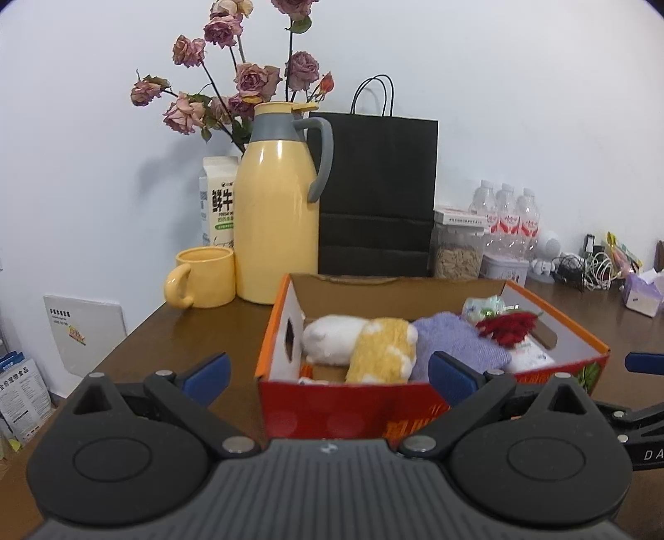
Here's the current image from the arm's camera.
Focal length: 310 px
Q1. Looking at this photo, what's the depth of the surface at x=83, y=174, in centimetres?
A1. about 64.5 centimetres

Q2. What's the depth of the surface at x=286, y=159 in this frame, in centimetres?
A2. about 42.1 centimetres

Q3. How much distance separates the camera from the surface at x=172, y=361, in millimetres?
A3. about 308 millimetres

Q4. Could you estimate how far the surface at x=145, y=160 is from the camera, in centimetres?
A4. about 64.3 centimetres

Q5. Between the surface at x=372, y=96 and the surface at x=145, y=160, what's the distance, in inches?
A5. about 22.5 inches

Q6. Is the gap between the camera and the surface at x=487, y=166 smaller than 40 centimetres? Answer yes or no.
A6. no

